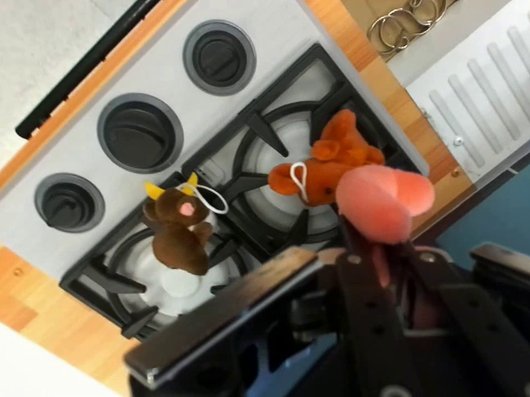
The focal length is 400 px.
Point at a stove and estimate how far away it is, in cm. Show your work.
Location: (216, 106)
Edges: (61, 286), (344, 57)
Size in pixels = √((344 − 61)² + (286 − 57)²) = 364 px
Actual size ≈ 28.5 cm
Depth = focal length × actual size / size in pixels = 400 × 28.5 / 364 = 31.3 cm
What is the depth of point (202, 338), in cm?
9.0
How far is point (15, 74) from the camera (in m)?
0.80
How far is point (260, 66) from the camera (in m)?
0.28
